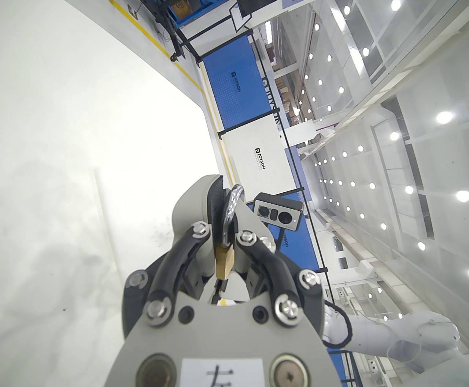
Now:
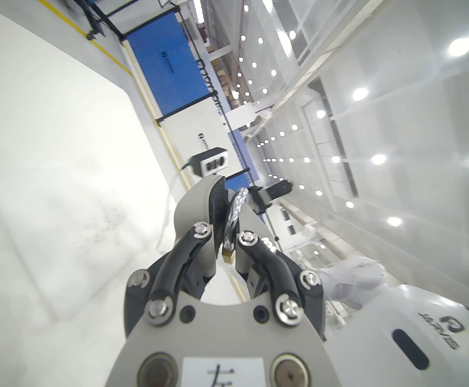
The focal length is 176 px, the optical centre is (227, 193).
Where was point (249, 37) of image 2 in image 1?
[317, 55]
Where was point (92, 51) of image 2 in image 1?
[174, 71]
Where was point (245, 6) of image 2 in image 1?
[316, 25]
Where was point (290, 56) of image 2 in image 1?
[361, 74]
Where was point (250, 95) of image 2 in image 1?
[312, 113]
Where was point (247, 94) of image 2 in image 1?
[309, 111]
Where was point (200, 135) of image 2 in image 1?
[257, 149]
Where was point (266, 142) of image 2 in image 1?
[324, 161]
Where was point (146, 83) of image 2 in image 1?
[214, 99]
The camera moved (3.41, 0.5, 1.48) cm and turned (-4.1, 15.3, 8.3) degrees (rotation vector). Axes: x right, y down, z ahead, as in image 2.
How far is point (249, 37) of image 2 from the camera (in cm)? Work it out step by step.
In image 1: (317, 55)
Lens distortion: too large to triangulate
Depth by eye ~ 510.7 cm
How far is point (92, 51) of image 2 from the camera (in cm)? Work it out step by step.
In image 1: (174, 71)
Lens distortion: too large to triangulate
Depth by eye ~ 176.9 cm
